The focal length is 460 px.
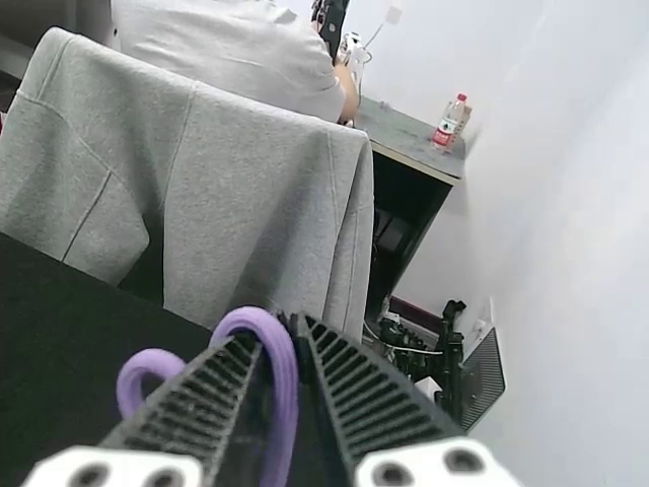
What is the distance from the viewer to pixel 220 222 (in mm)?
684

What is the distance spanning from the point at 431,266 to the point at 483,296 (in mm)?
326

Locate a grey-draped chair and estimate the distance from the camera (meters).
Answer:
(184, 183), 0.654 meters

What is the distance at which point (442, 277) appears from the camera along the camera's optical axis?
194.7 centimetres

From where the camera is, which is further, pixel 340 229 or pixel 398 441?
pixel 340 229

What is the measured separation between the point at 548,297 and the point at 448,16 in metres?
1.127

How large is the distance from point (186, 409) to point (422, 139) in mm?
1792

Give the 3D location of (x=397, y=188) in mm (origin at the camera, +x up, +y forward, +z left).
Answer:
(211, 1906, -330)

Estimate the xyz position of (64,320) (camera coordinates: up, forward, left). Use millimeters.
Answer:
(-89, 506, 278)

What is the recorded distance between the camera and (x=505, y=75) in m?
1.761

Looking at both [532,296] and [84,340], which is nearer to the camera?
[84,340]

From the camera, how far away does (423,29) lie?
177.6cm

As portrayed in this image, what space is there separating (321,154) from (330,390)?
1.917 feet

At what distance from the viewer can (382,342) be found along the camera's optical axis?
1809mm

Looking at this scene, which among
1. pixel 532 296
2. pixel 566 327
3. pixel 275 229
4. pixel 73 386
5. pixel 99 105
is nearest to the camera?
pixel 73 386

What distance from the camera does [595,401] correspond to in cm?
85.5

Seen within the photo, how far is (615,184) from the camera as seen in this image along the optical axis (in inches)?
43.95

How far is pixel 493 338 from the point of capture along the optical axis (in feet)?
4.573
